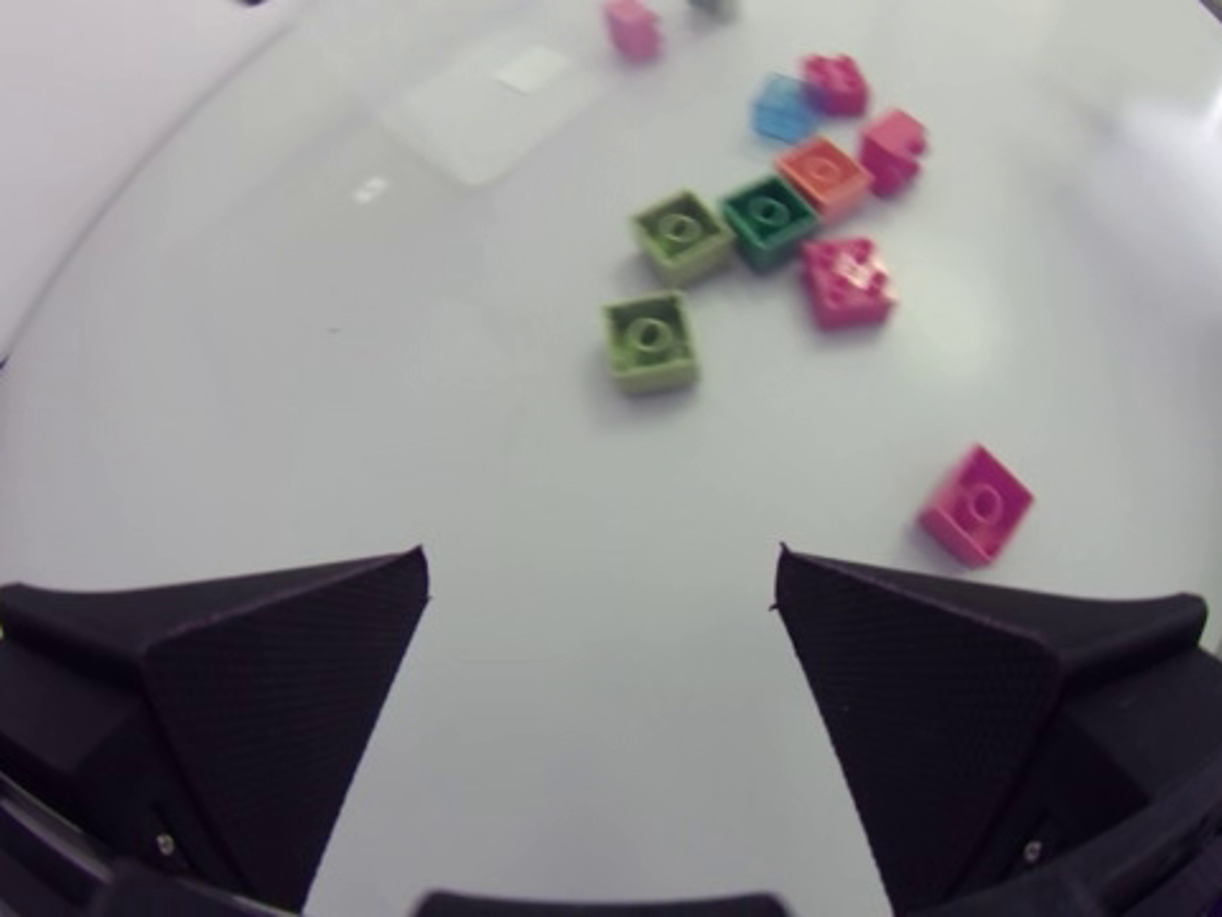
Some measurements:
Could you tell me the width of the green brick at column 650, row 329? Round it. About 3 cm.
